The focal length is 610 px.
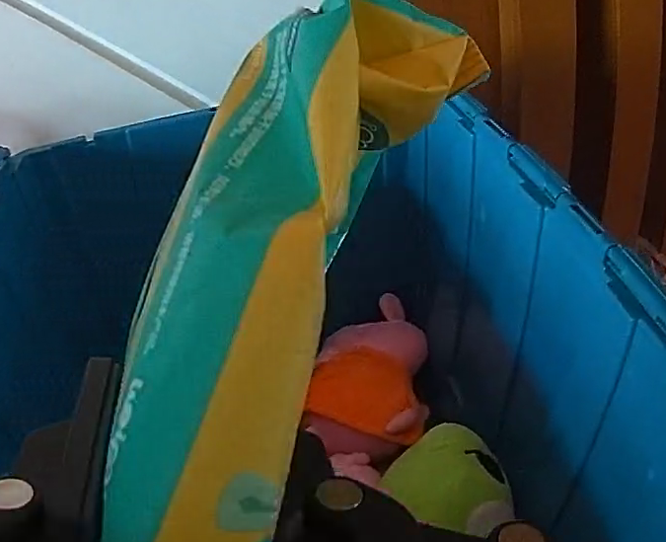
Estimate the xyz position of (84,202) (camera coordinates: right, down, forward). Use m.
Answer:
(-0.228, -0.062, 0.525)

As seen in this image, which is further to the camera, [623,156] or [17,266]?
[623,156]

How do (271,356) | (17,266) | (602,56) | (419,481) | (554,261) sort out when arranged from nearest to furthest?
1. (271,356)
2. (554,261)
3. (419,481)
4. (17,266)
5. (602,56)

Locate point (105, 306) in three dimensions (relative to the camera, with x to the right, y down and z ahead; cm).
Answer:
(-22.9, 3.8, 58.4)

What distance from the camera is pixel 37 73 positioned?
24.62 inches

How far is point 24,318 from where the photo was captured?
0.422m

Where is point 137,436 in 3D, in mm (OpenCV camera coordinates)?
(-24, 22, 74)

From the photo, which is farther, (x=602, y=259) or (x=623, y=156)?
(x=623, y=156)

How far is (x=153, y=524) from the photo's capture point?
0.231ft

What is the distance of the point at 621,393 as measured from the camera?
0.284 m

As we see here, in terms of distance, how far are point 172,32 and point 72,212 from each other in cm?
26.0

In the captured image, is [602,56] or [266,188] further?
[602,56]

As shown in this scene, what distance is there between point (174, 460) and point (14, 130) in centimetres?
71.6

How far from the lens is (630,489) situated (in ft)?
0.892

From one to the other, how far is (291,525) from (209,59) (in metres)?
0.672

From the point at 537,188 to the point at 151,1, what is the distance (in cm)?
48.9

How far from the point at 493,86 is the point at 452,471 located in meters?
0.453

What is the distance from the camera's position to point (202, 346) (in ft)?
0.254

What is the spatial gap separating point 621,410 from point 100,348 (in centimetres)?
48.4

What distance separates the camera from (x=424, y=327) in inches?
23.62

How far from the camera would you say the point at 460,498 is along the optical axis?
36.2 cm

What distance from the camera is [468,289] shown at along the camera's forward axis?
484 millimetres

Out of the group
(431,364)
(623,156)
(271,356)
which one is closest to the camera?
(271,356)
